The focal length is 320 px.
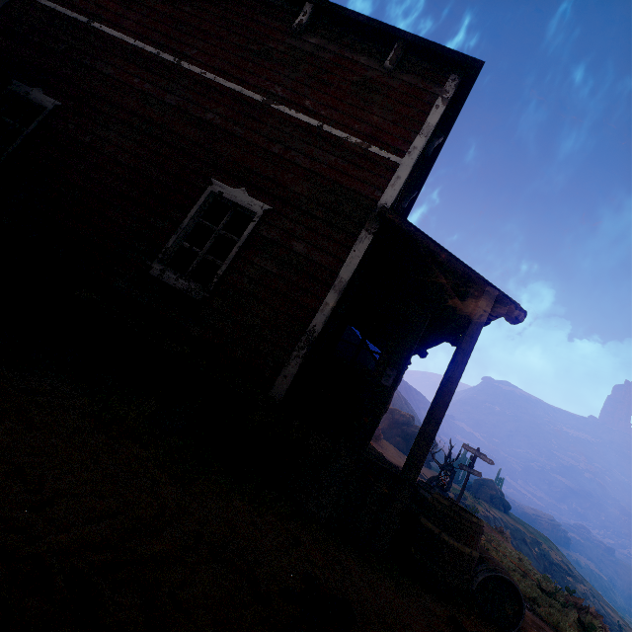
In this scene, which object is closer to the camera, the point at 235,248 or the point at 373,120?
the point at 235,248

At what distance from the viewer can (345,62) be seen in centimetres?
539

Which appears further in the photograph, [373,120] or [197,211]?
[373,120]

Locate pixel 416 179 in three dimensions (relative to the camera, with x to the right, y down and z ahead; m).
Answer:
(2.50, -3.41, 7.87)

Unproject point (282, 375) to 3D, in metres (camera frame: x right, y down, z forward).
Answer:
(-0.43, 0.77, 4.06)

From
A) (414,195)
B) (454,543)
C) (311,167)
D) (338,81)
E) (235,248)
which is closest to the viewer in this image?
(454,543)

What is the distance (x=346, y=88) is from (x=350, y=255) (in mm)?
3018

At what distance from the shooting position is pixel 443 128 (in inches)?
249

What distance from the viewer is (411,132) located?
503 centimetres

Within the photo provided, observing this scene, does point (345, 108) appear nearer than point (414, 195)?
Yes

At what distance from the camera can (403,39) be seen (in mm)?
5258

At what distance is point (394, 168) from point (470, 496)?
135 feet

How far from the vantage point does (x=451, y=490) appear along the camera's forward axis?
3431 centimetres

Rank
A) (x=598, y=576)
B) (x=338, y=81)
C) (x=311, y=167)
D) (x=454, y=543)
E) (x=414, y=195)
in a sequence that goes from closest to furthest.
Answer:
1. (x=454, y=543)
2. (x=311, y=167)
3. (x=338, y=81)
4. (x=414, y=195)
5. (x=598, y=576)

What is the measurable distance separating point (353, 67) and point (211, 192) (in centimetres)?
327

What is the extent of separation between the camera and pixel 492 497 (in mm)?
42906

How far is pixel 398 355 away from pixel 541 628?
4.39 meters

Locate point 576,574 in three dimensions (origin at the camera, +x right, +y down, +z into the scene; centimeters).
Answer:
(2928, 2906, 3556)

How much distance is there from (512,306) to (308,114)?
428 cm

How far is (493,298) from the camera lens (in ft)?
13.7

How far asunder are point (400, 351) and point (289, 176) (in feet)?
10.3

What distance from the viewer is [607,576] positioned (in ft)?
242

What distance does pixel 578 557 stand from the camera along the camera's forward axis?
233 ft
